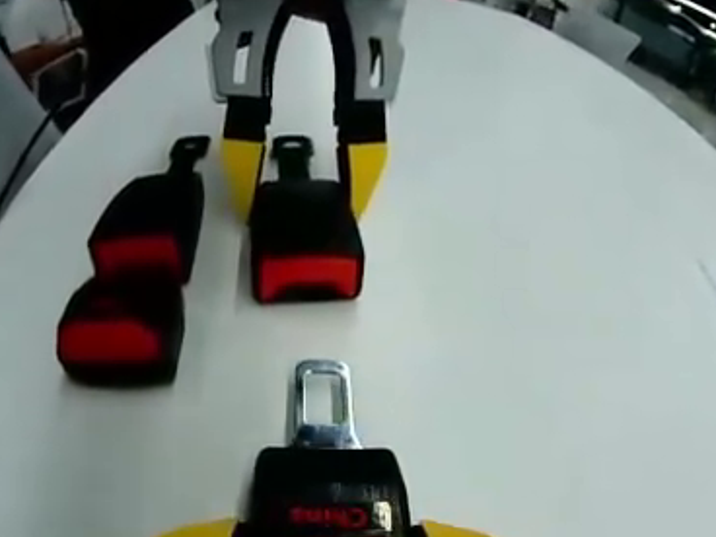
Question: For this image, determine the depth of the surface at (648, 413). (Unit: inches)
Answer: From the lens, the surface at (648, 413) is about 7.0 in away.

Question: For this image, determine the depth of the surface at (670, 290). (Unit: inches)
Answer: From the lens, the surface at (670, 290) is about 10.2 in away.

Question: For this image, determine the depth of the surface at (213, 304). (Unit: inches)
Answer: From the lens, the surface at (213, 304) is about 7.5 in away.

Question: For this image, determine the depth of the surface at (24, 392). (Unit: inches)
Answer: From the lens, the surface at (24, 392) is about 5.5 in away.

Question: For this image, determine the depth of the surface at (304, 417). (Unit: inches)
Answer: From the lens, the surface at (304, 417) is about 6.0 in away.

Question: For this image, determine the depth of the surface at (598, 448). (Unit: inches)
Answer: From the lens, the surface at (598, 448) is about 6.4 in away.

